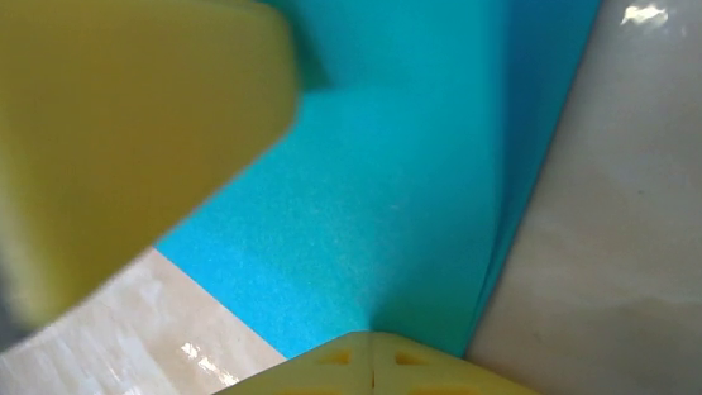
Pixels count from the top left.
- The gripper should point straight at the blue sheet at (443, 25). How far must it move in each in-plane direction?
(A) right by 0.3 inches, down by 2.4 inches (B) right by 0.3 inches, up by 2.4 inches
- (B)
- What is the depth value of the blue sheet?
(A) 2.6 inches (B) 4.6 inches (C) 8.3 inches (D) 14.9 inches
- (A)
